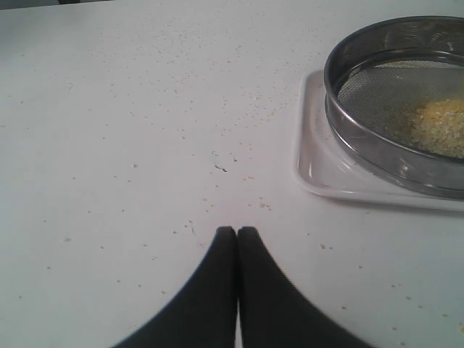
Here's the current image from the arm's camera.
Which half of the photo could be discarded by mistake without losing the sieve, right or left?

left

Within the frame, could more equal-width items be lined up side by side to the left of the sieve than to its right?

yes

